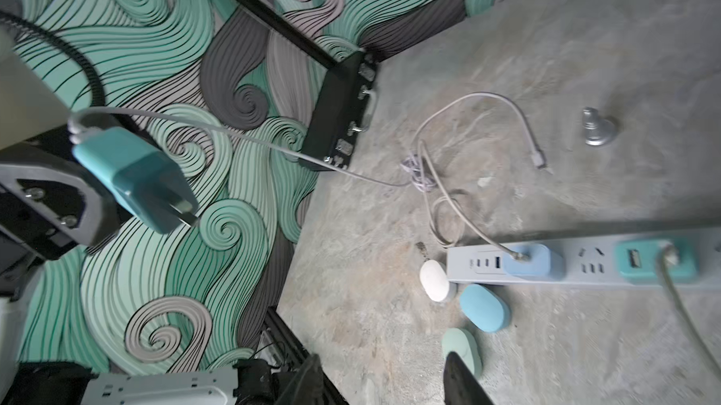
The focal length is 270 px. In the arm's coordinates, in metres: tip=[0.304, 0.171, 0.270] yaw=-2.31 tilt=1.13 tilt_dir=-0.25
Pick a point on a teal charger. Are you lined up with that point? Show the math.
Teal charger: at (145, 181)
Spot straight below the gripper: (572, 363)
Offset right in the picture: about -0.099 m
Offset up in the picture: about 0.080 m
Picture right, in the arm's axes = (cos(yaw), sin(yaw)) = (cos(-2.31), sin(-2.31)) = (-0.674, -0.739)
Picture up, in the arm's axes = (-sin(yaw), cos(yaw)) = (0.739, -0.674)
Move = offset right * picture right + offset up * picture up = -0.099 * (-0.674, -0.739) + 0.080 * (0.739, -0.674) = (0.126, 0.019) m
New position = tip + move = (0.304, 0.171) + (0.126, 0.019) = (0.430, 0.190) m
Length of the move = sqrt(0.126^2 + 0.019^2) = 0.127 m
Lined up (within 0.02 m)? 0.127 >= 0.02, so no
